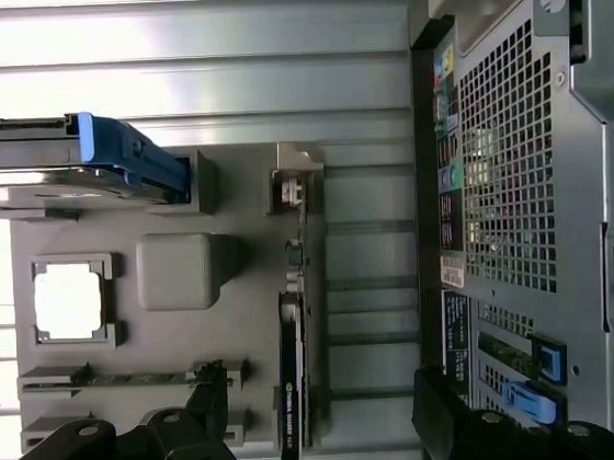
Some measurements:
depth at the CPU at x=70, y=300: 27.9cm
the gpu at x=292, y=376 depth: 22.5cm
camera range to the spot at pixel x=467, y=313: 29.3cm
